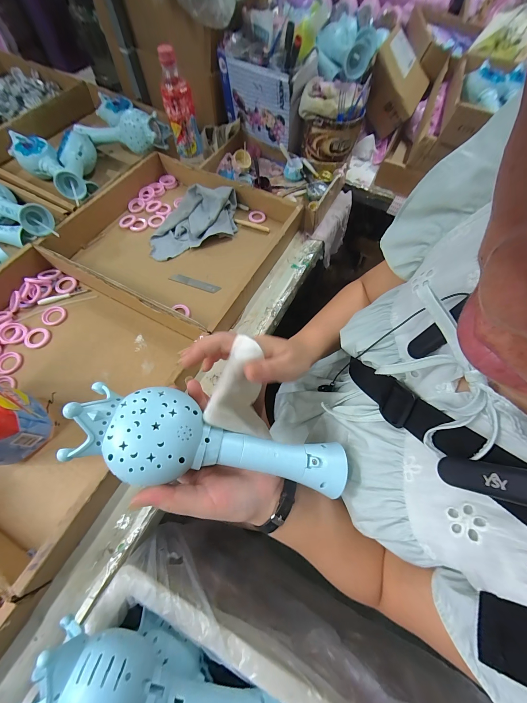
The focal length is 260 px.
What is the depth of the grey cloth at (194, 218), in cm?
52.6
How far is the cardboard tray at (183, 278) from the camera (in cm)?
50.6
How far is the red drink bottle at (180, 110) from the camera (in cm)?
53.2
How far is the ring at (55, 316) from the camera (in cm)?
44.2
